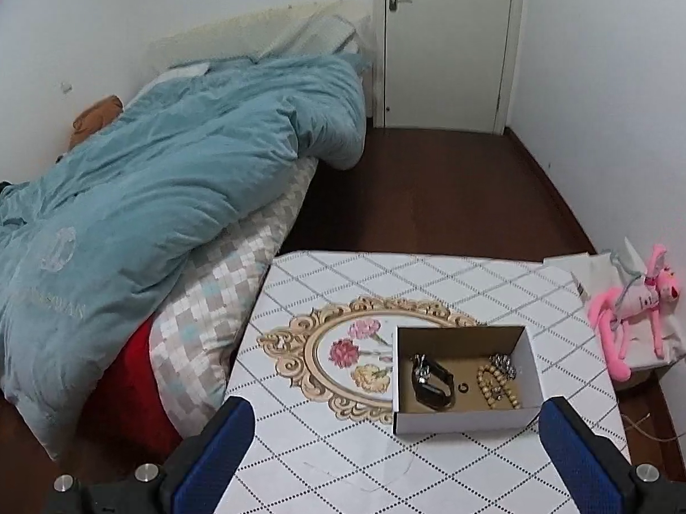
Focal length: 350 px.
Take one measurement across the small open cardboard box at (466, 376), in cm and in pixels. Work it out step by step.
Actual size ≈ 13.9 cm
Endpoints: (465, 326), (468, 434)
Size in the image = √((468 - 465)² + (434 - 326)²) = 108 px
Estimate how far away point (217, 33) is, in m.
1.505
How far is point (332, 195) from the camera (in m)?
1.599
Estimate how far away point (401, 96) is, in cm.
205.5
